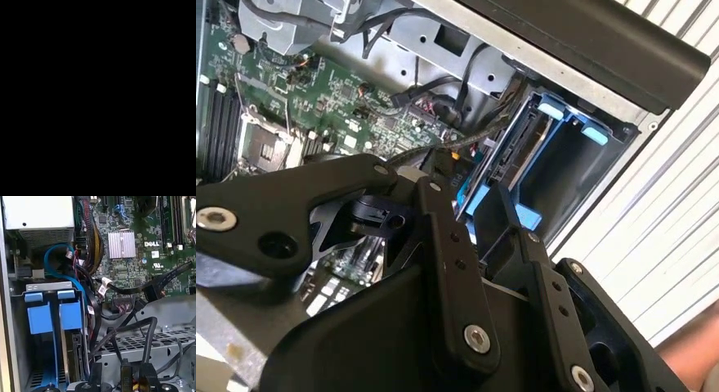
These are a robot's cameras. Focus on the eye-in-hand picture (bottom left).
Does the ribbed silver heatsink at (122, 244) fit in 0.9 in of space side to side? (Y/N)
N

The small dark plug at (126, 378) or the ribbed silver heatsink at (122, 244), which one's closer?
the small dark plug

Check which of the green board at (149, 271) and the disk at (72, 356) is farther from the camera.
the green board

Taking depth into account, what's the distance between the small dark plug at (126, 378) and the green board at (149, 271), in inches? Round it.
10 in

